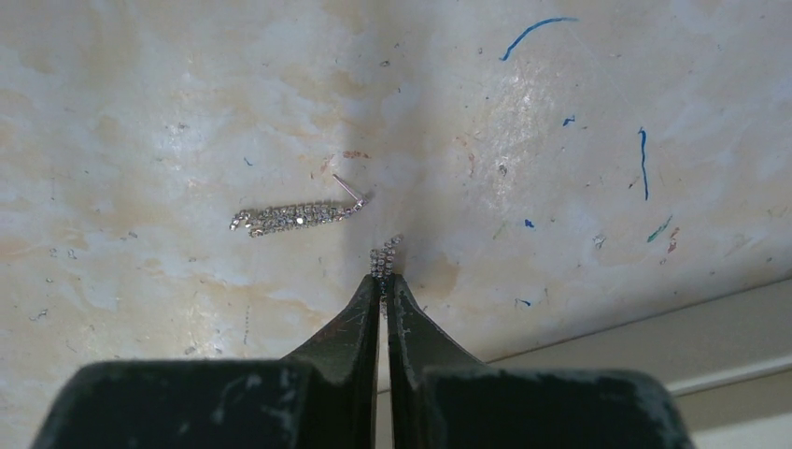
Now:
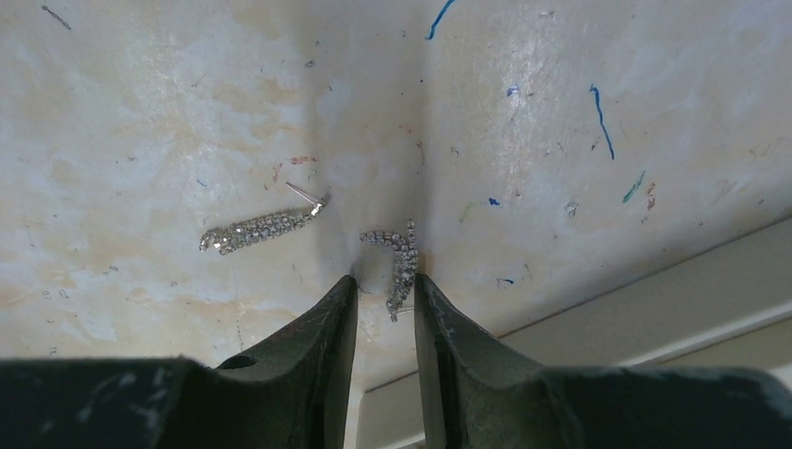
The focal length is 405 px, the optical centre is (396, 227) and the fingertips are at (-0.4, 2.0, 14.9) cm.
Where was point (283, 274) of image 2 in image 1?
[307, 266]
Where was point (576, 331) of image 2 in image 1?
[584, 359]
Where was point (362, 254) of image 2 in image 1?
[390, 257]
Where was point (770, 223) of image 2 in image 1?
[774, 280]
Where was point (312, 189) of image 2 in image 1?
[357, 185]
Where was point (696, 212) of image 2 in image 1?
[710, 261]
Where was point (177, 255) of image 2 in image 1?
[204, 231]
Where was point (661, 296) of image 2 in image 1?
[669, 335]
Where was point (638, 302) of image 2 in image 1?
[646, 339]
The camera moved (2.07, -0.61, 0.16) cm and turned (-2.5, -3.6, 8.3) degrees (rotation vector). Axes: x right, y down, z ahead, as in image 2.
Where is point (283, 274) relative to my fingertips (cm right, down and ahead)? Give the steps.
Same point in image 1: (307, 266)
Lens distortion: small
With the camera's turn undone = (307, 266) rotated by (2.5, 3.6, -8.3) degrees = (339, 258)
Parallax in x = 339 - 283 = 56 px
Pixels from centre = 339 - 396 = -57 px
Depth = (focal length × move right - pixels from centre × move ahead) / parallax = (405 × 2.07 - (-57) × 0.16) / 56 = (838.35 - (-9.12)) / 56 = 847.47 / 56 = 15.1 cm
Right of the camera = (x - centre x) × depth / focal length = (283 - 396) × 15.1 / 405 = -4.2 cm
Down from the camera = (y - centre y) × depth / focal length = (274 - 227) × 15.1 / 405 = 1.8 cm
From the fingertips = (right, down, depth) - fingertips = (-4.2, 1.8, 15.1) - (-0.4, 2.0, 14.9) = (-3.8, -0.2, 0.2) cm
Would closing now pinch that exact spot? maybe
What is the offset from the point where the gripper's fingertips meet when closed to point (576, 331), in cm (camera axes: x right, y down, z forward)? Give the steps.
Same point in image 1: (584, 359)
Lens distortion: small
With the camera's turn undone = (584, 359) rotated by (2.5, 3.6, -8.3) degrees = (630, 313)
Parallax in x = 630 - 576 = 54 px
Pixels from centre = 630 - 396 = 234 px
Depth = (focal length × move right - pixels from centre × move ahead) / parallax = (405 × 2.07 - 234 × 0.16) / 54 = (838.35 - 37.44) / 54 = 800.91 / 54 = 14.8 cm
Right of the camera = (x - centre x) × depth / focal length = (576 - 396) × 14.8 / 405 = 6.6 cm
Down from the camera = (y - centre y) × depth / focal length = (331 - 227) × 14.8 / 405 = 3.8 cm
From the fingertips = (right, down, depth) - fingertips = (6.6, 3.8, 14.8) - (-0.4, 2.0, 14.9) = (7.0, 1.8, -0.1) cm
Would closing now pinch that exact spot? no
